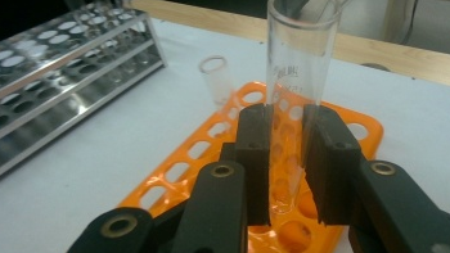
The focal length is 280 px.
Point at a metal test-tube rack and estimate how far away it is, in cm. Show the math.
Location: (61, 75)
Opposite edges: (26, 31), (84, 117)
Apparent size = sqrt((84 - 26)^2 + (117 - 31)^2) = 104 px
Actual size ≈ 11.7 cm
Distance = focal length * actual size / apparent size = 280 * 11.7 / 104 = 31.5 cm
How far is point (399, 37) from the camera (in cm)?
159.3
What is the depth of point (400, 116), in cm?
27.3
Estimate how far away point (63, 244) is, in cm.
21.2
